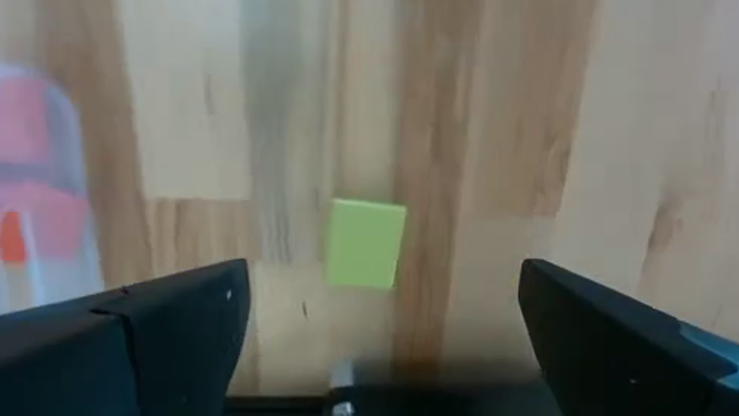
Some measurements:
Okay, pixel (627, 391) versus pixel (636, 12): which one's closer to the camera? Going with pixel (627, 391).
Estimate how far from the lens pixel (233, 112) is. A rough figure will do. 19 cm, roughly.
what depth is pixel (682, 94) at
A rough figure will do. 20 cm.
